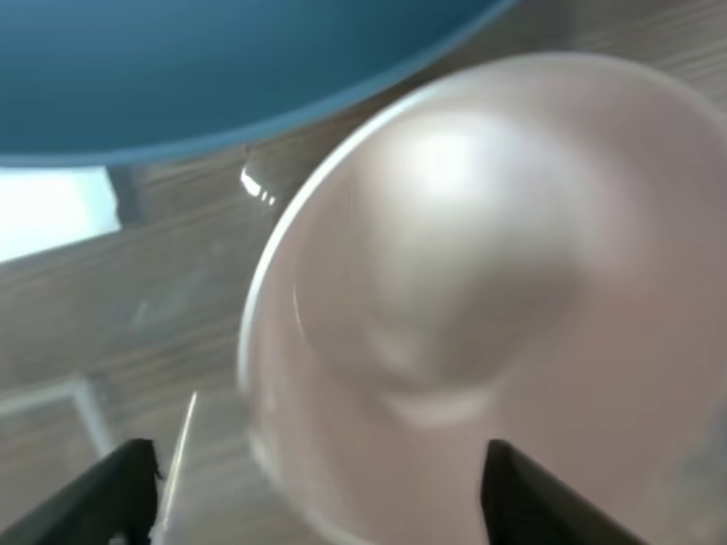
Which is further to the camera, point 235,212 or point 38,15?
point 235,212

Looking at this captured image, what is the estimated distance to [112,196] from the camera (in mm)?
138

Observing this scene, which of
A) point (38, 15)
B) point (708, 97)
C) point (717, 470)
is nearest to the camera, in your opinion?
point (38, 15)

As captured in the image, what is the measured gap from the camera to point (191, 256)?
14.9 centimetres

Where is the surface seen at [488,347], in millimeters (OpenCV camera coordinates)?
(40, 24, 176)

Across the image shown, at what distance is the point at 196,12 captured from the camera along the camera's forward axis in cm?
10.9

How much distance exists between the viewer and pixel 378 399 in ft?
0.56

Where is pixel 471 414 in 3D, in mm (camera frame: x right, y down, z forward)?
(35, 46, 177)

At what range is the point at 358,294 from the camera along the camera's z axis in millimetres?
160

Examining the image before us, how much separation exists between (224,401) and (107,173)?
78 millimetres

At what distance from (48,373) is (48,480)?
4.0 cm

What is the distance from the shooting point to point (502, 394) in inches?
6.98

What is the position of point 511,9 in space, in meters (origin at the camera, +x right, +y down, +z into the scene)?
(0.040, -0.071, 0.147)

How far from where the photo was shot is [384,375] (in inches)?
6.73

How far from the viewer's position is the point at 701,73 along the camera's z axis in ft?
0.55

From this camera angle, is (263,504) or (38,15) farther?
(263,504)

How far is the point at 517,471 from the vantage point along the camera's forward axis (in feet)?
0.26

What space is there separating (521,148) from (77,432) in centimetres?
15.8

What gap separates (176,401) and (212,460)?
0.03 metres

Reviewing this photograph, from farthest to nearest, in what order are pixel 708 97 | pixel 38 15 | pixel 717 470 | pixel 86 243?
1. pixel 717 470
2. pixel 708 97
3. pixel 86 243
4. pixel 38 15

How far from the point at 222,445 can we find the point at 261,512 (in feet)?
0.11

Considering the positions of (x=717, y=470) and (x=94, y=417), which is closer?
(x=94, y=417)

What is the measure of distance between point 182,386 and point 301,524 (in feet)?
0.24
